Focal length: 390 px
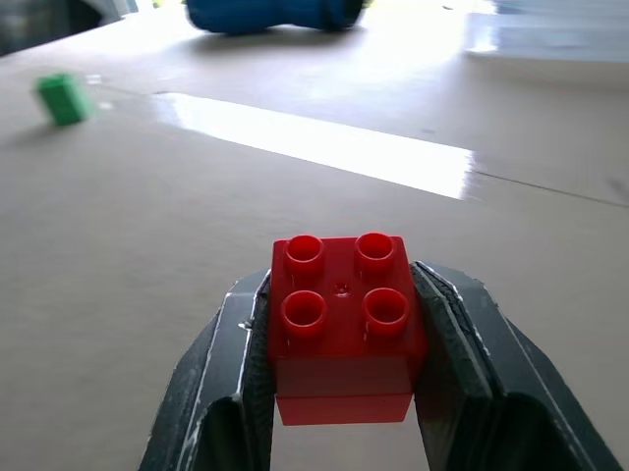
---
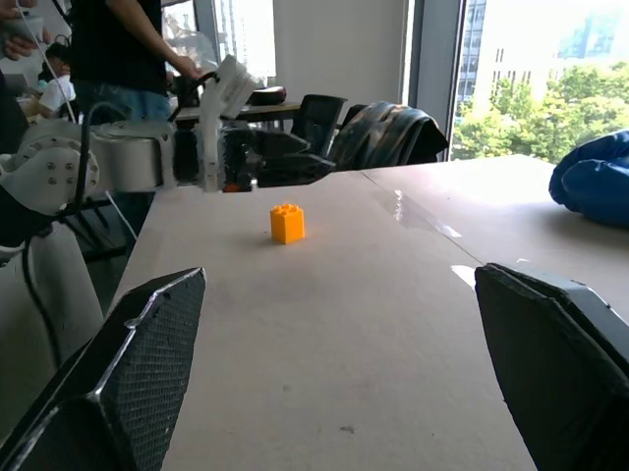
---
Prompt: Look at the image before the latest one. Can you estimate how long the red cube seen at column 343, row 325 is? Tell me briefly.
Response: Roughly 0.042 meters.

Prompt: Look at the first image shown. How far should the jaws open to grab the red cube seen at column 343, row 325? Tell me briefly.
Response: The red cube seen at column 343, row 325: about 0.029 meters.

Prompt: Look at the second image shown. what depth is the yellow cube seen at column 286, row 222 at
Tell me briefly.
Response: 0.478 meters, roughly.

